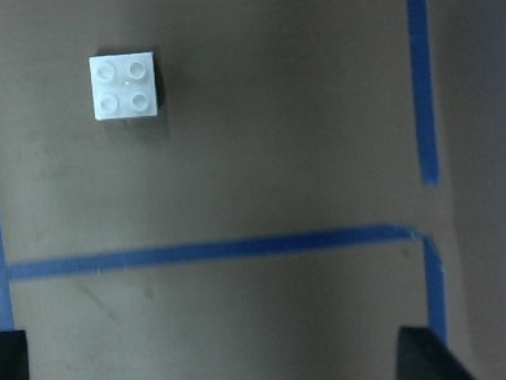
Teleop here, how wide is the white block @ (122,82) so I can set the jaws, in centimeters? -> 3.1 centimeters
